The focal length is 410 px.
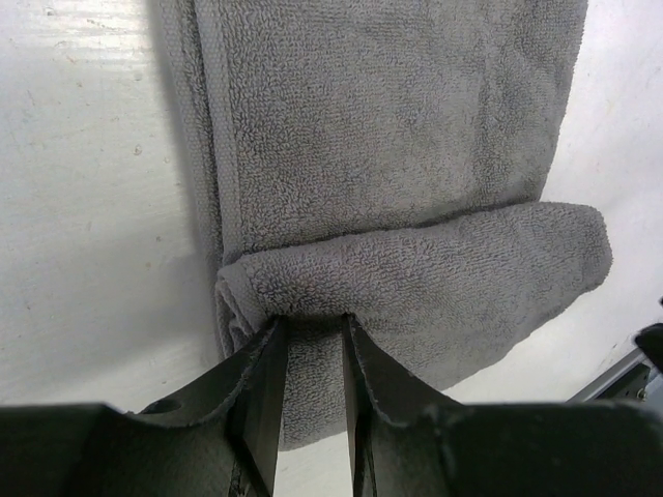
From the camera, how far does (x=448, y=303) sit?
0.589ft

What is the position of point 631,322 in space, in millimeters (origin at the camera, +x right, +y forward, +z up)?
(310, 422, -75)

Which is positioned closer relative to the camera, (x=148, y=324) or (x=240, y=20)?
(x=240, y=20)

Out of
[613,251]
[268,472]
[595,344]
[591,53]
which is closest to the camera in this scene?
[268,472]

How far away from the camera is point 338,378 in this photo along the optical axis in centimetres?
16.1

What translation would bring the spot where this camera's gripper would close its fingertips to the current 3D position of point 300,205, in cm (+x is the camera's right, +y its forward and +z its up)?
(-0.6, 0.5, 4.2)

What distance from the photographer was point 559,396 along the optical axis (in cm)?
38.4

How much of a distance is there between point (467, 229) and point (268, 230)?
0.096 meters

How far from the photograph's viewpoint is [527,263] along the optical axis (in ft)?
0.658

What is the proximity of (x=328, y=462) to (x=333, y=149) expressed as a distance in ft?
0.586

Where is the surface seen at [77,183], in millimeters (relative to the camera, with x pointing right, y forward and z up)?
(-81, 124, 21)

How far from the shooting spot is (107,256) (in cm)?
13.6

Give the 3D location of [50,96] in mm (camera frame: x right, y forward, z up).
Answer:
(-83, 115, 45)

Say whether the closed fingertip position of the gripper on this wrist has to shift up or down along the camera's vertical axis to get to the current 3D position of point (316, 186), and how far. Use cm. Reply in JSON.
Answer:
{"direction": "up", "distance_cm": 4.9}

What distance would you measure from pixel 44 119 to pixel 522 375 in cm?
34.5

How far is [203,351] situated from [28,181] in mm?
86

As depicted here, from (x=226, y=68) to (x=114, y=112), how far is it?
0.037 meters

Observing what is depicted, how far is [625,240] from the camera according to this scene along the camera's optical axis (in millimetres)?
348

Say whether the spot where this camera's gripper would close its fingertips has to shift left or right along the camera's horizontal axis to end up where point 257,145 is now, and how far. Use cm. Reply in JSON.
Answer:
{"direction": "left", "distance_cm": 2.0}

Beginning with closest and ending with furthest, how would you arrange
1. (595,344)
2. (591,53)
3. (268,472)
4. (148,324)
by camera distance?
(268,472), (148,324), (591,53), (595,344)

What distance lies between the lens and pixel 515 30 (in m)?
0.190

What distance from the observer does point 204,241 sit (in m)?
0.150

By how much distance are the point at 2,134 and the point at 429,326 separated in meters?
0.166

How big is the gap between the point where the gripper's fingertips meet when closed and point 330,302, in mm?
8

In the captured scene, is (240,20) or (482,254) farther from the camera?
(482,254)

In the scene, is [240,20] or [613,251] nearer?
[240,20]

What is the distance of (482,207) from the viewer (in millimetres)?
212
